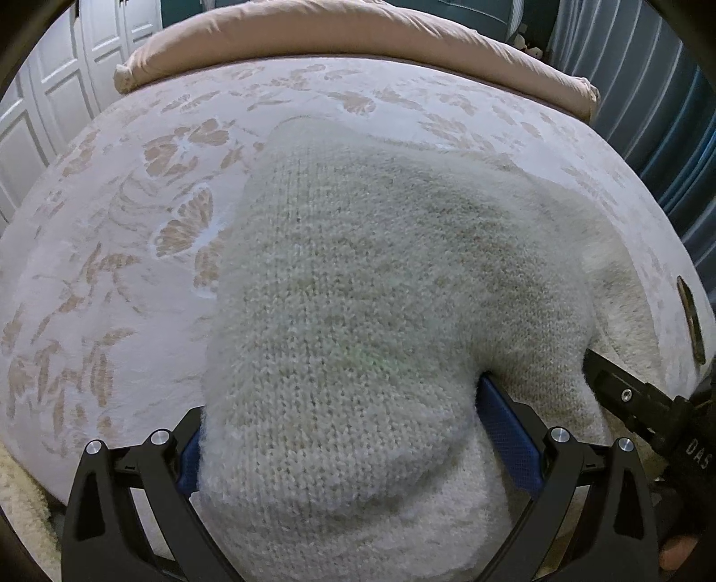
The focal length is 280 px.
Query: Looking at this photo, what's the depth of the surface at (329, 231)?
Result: 8.6 cm
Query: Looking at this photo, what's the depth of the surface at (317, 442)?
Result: 6.2 cm
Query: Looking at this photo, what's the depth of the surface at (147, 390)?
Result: 11.6 cm
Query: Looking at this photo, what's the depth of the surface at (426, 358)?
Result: 8.3 cm
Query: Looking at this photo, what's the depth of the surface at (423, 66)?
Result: 49.4 cm
